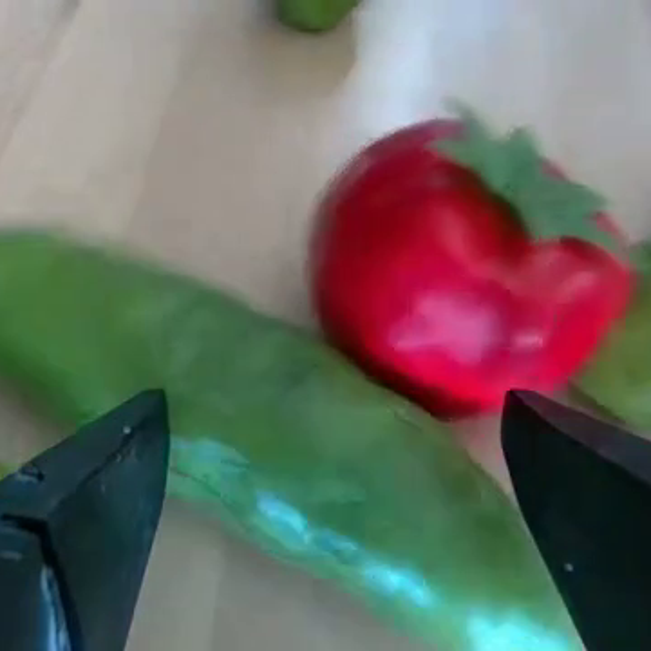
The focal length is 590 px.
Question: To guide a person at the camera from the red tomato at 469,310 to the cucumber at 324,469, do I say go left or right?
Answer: left

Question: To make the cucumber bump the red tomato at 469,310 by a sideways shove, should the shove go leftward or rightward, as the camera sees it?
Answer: rightward

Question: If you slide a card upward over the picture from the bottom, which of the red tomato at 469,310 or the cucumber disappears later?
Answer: the red tomato

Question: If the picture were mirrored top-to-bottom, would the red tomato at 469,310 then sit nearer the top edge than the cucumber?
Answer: no

